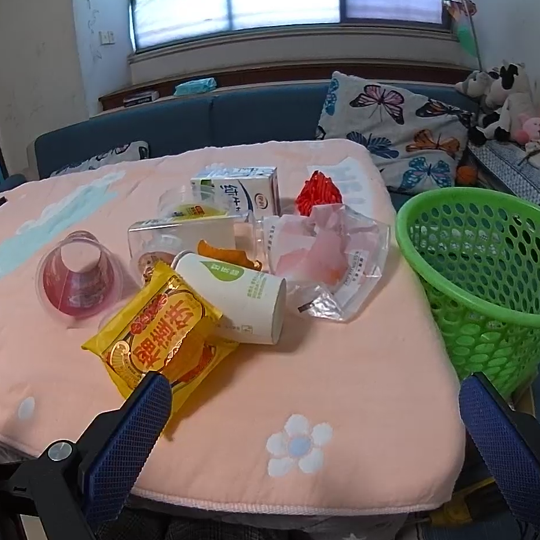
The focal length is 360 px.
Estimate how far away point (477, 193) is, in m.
0.47
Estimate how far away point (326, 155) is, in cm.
66.1
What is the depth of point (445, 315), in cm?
34.9
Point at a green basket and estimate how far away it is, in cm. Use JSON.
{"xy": [509, 275], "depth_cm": 50.3}
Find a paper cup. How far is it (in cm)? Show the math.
Location: (249, 299)
Endpoints: (216, 334), (236, 265)
Size in the image = sqrt((236 - 216)**2 + (334 - 265)**2) = 72 px
Real size ~ 5.3 cm
Depth = focal length * real size / size in the image = 360 * 5.3 / 72 = 26.5 cm
